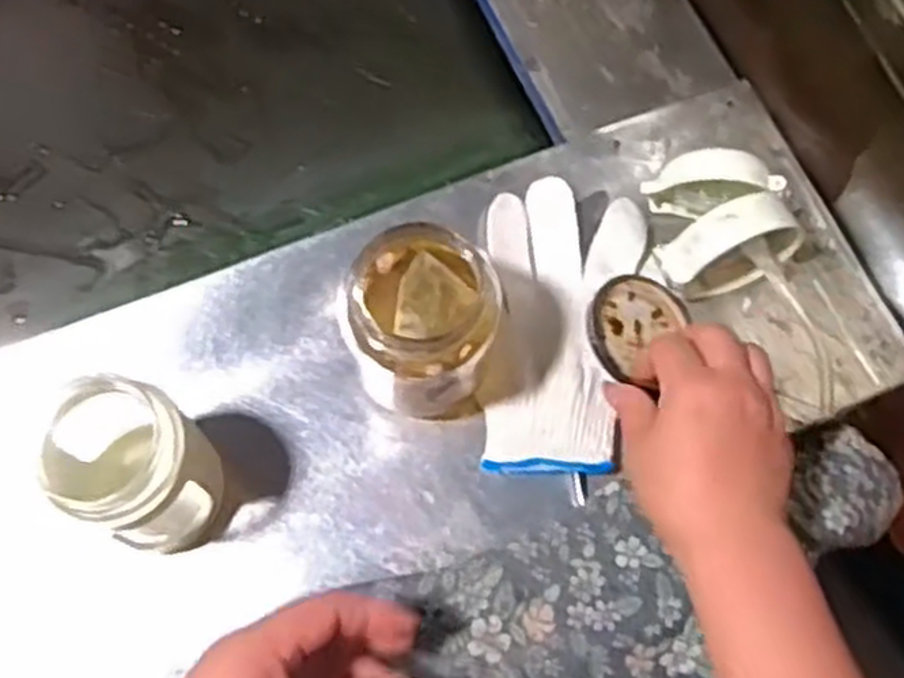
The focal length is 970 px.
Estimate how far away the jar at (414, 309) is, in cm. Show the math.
Endpoints: (424, 223), (424, 421)
True size ≈ 10.7 cm
Apparent size = 421 - 223 = 198 px
Distance = focal length × true size / apparent size = 970 × 10.7 / 198 = 52.4 cm
